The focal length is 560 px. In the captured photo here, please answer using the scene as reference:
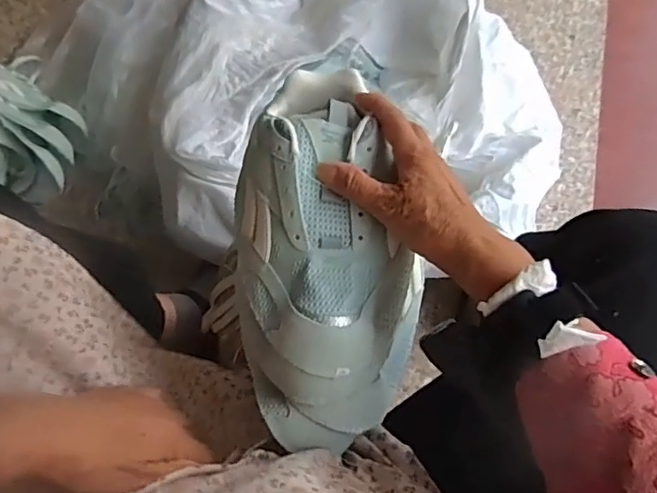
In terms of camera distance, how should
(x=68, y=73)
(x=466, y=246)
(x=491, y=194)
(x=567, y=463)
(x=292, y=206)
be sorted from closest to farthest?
1. (x=567, y=463)
2. (x=466, y=246)
3. (x=292, y=206)
4. (x=491, y=194)
5. (x=68, y=73)

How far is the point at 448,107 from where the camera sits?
2.770 feet

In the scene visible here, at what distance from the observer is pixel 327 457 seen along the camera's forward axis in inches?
15.28

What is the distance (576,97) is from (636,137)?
0.423 ft

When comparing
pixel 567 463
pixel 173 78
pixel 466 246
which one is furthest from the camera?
pixel 173 78

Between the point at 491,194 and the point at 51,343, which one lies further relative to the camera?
the point at 491,194

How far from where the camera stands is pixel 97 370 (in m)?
0.417

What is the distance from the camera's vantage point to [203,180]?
2.391ft

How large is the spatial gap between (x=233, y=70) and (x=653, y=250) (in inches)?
25.38

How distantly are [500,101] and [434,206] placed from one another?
0.554m

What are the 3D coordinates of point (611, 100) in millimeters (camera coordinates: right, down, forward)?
(530, -273, 1051)

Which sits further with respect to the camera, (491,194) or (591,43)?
(591,43)

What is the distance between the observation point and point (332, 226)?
40.5cm

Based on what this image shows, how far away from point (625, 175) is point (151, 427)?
90.6cm

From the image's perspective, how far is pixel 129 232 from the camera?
0.918 meters

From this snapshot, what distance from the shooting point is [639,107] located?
1029 mm

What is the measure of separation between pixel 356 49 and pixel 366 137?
51.9 cm

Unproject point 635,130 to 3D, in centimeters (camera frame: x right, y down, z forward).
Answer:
(55.3, -20.9, 101.1)

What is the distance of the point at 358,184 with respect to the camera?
392 mm

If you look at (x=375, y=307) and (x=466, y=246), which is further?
(x=375, y=307)

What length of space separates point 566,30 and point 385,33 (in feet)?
1.394

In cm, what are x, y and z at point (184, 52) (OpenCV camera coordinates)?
(-22.0, -29.5, 85.1)

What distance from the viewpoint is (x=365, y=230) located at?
410 mm
